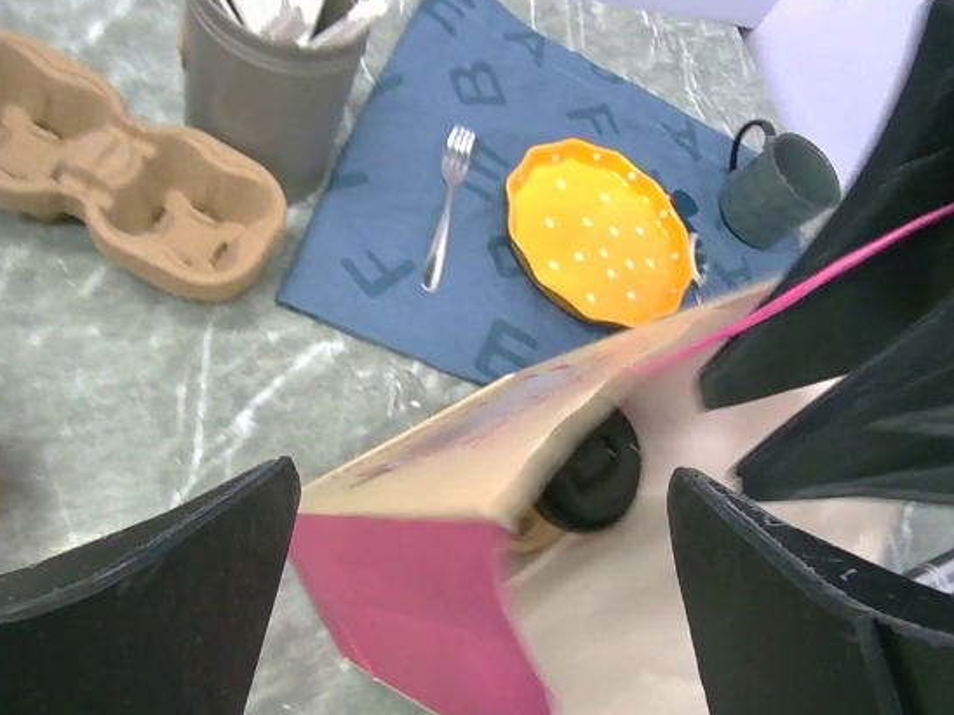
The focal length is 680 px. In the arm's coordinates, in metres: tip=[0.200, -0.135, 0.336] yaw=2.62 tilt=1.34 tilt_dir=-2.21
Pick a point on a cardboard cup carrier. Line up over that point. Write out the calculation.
Cardboard cup carrier: pixel (187, 213)
Where the gripper would land: (273, 625)
Offset right in the picture ≈ -0.100 m
Offset up in the picture ≈ 0.263 m
Picture right, in the arm's axes = (cos(yaw), sin(yaw)) = (cos(2.62), sin(2.62)) = (-0.867, 0.498)
Picture up, in the arm's axes = (-sin(yaw), cos(yaw)) = (-0.498, -0.867)
Move = offset right * picture right + offset up * picture up = -0.100 * (-0.867, 0.498) + 0.263 * (-0.498, -0.867) = (-0.044, -0.278) m
Target = tip + move = (0.200, -0.135) + (-0.044, -0.278) = (0.156, -0.413) m
Distance to move = sqrt((-0.044)^2 + (-0.278)^2) = 0.281 m
Already lined up (within 0.02 m)? 0.281 >= 0.02, so no
